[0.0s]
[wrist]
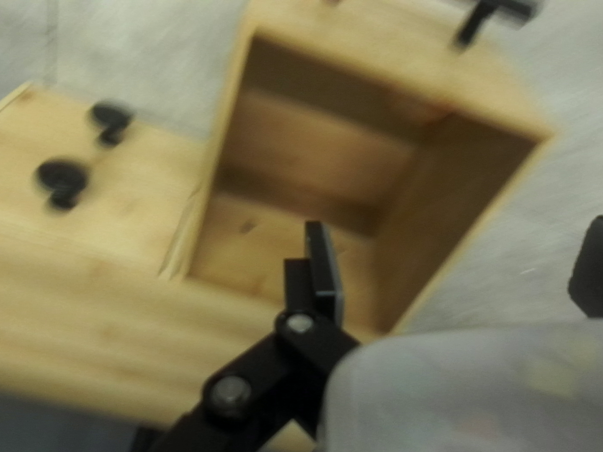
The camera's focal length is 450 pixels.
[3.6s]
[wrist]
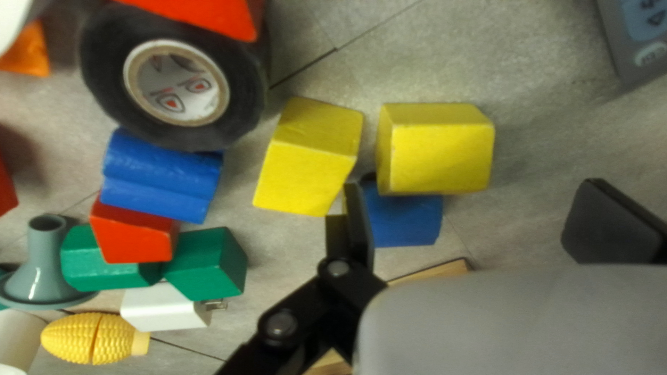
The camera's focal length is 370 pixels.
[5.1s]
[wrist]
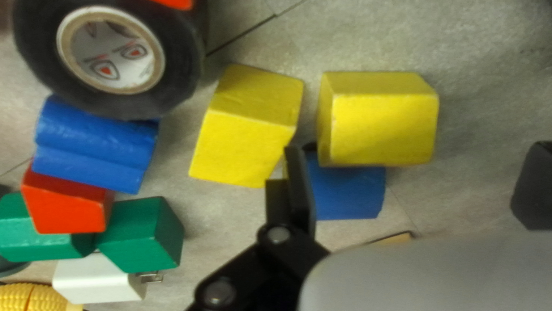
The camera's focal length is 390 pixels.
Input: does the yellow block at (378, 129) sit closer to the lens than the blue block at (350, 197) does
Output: yes
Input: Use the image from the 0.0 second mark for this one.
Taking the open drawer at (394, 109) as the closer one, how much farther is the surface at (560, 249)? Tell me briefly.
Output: About 9.4 cm further away.
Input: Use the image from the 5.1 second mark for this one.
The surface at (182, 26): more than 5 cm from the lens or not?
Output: yes
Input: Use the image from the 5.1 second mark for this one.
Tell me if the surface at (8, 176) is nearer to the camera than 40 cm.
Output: yes
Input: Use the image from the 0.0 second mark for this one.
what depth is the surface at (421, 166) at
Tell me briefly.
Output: The camera is 36.4 cm from the surface at (421, 166).
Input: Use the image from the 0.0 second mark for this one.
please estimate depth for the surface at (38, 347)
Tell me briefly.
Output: It's roughly 35.0 cm from the lens.
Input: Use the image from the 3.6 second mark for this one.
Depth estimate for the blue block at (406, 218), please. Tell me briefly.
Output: The depth is 18.1 cm.
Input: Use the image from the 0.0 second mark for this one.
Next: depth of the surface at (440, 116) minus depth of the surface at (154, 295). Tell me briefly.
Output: 6.6 cm more distance.
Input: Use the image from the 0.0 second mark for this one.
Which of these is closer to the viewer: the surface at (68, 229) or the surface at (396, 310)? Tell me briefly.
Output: The surface at (68, 229) sits closer.
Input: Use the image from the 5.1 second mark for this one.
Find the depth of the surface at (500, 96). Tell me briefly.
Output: The surface at (500, 96) sits about 17.7 cm away.
